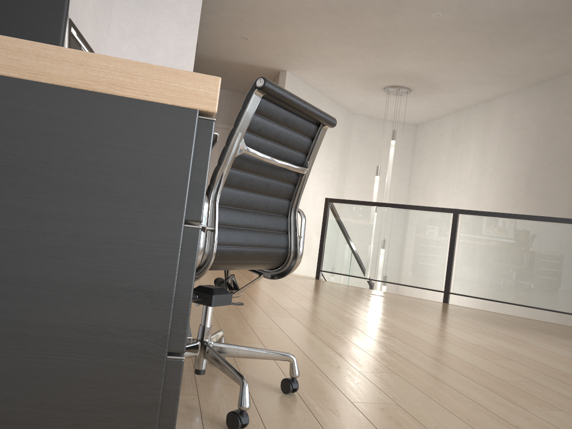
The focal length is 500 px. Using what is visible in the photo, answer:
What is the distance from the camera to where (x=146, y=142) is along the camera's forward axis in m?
0.55

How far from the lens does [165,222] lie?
0.56 metres

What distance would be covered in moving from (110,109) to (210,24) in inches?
211

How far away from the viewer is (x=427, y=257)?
5.37 meters

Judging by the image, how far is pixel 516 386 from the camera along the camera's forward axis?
7.34ft

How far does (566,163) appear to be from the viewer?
5.43 m

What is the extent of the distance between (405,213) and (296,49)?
7.63 ft

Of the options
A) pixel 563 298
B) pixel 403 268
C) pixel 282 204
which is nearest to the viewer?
pixel 282 204

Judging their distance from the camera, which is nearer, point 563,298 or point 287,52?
point 563,298

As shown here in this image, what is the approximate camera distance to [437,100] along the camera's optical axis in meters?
7.27

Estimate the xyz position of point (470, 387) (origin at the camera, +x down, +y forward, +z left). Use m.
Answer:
(0.74, 2.13, -0.79)

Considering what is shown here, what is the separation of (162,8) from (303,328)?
2.39 meters

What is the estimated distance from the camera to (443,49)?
5346mm

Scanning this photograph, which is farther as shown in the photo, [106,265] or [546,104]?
[546,104]

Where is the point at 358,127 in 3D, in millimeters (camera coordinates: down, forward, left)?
(-1533, 8689, -1269)

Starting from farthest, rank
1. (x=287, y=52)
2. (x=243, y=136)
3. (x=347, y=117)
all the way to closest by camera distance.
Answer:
(x=347, y=117) → (x=287, y=52) → (x=243, y=136)

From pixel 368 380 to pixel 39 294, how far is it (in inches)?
68.8

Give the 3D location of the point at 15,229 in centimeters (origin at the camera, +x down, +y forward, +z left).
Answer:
(2, 52, 29)

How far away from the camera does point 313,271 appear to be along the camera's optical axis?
7935 millimetres

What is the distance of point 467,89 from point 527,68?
1.04m

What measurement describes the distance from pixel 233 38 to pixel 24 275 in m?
5.71

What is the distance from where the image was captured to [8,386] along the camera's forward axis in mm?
521

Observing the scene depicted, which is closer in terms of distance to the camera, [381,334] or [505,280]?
[381,334]
